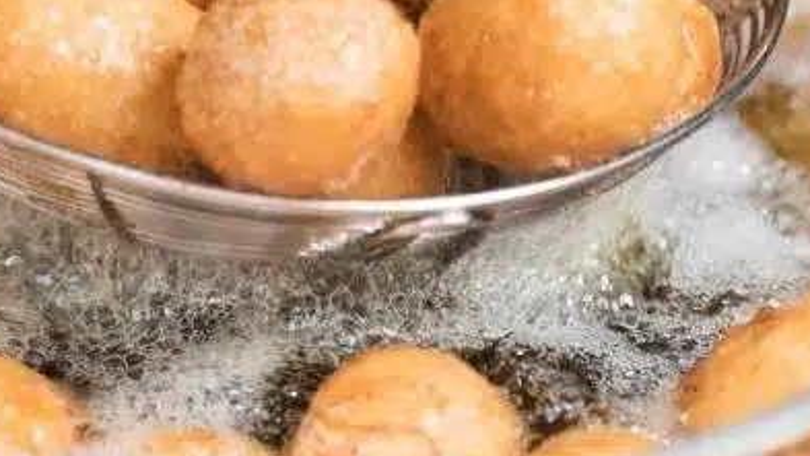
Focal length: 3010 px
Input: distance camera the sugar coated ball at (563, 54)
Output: Looks like 17.2 inches.
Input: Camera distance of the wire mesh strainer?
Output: That's 17.4 inches.
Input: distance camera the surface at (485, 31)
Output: The depth is 17.3 inches.
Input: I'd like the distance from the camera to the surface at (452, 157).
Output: The surface at (452, 157) sits about 18.1 inches away.
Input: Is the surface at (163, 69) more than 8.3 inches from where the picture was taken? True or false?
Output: true
